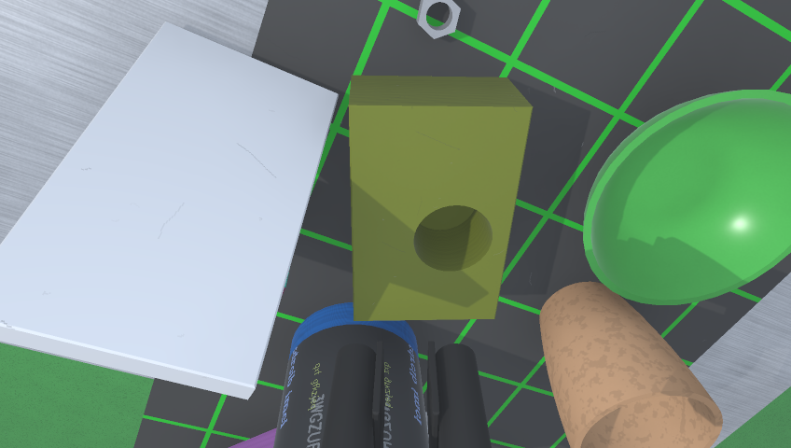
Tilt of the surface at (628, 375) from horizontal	89 deg
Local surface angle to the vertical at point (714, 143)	90 deg
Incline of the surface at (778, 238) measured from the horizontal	69 deg
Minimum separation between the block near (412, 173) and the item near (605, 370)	3.5 centimetres
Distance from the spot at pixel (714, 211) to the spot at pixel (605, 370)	8.8 centimetres
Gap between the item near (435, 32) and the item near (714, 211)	7.0 centimetres
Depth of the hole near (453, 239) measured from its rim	2.9 centimetres
